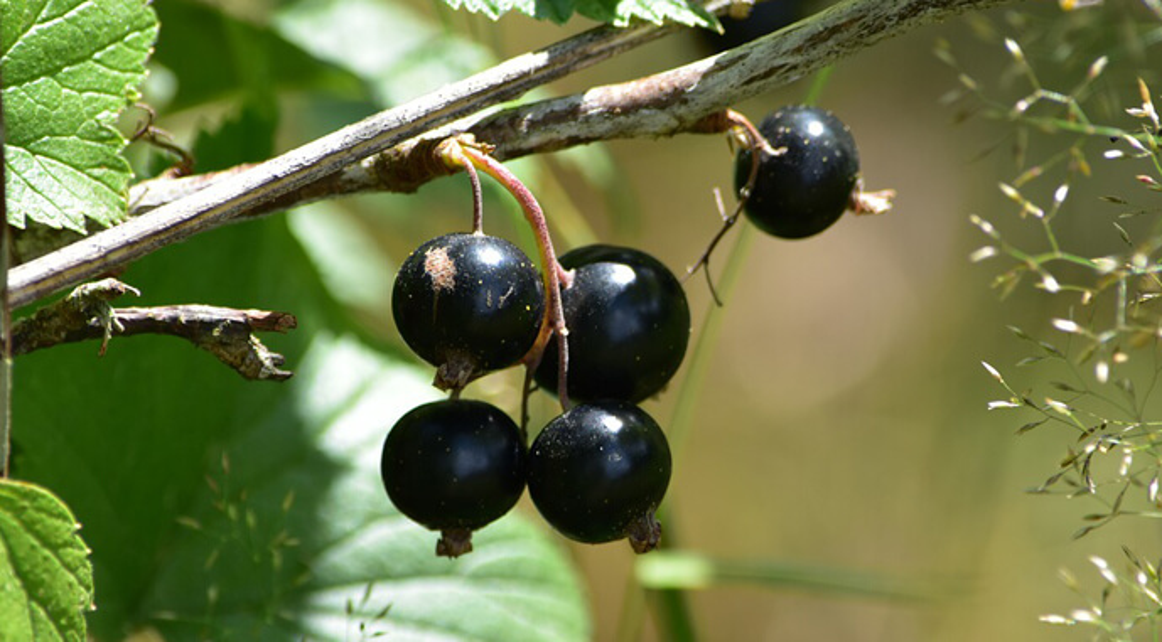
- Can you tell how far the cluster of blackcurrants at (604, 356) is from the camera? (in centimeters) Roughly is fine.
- 13 centimeters
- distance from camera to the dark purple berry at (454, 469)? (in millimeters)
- 124 millimeters
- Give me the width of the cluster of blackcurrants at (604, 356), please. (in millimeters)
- 22 millimeters
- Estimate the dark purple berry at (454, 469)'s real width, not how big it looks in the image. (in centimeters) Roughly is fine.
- 1 centimeter
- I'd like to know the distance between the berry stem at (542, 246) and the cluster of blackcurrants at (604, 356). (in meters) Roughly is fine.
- 0.01 meters
